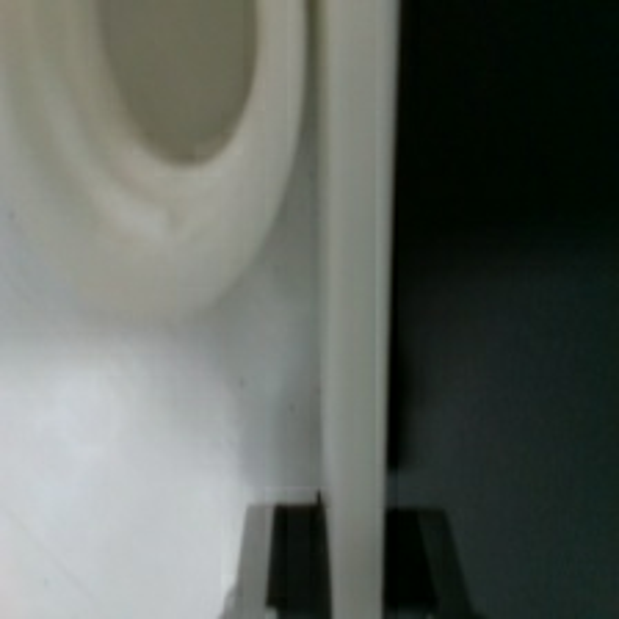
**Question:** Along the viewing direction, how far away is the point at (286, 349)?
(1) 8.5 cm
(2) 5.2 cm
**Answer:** (1) 8.5 cm

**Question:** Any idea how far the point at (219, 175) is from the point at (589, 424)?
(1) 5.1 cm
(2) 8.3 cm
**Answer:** (2) 8.3 cm

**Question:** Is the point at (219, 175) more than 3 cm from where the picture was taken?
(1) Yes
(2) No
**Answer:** (1) Yes

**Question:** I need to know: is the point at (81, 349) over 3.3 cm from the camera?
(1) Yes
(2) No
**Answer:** (1) Yes

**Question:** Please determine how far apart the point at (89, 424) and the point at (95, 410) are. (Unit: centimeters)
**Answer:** 0.2 cm

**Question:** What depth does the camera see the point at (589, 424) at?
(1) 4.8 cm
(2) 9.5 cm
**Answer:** (2) 9.5 cm

